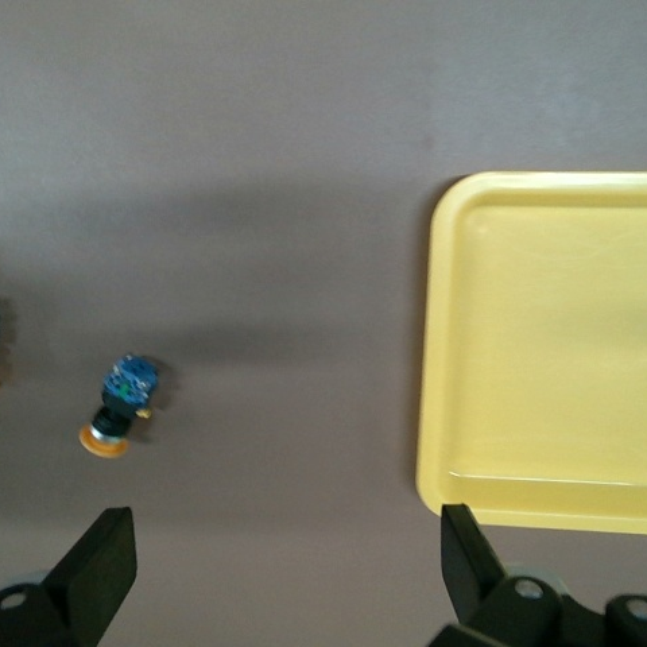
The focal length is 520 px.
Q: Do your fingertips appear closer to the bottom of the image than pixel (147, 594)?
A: No.
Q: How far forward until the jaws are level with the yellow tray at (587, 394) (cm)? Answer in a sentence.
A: Projected onto the approach axis, the distance from the fingertips to the yellow tray at (587, 394) comes to 22.4 cm.
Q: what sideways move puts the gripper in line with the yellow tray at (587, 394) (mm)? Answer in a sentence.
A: With respect to the gripper tips, the lateral displacement of the yellow tray at (587, 394) is 212 mm to the right.
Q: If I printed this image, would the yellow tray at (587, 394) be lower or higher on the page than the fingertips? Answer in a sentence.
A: In the image, the yellow tray at (587, 394) appears higher than the fingertips.
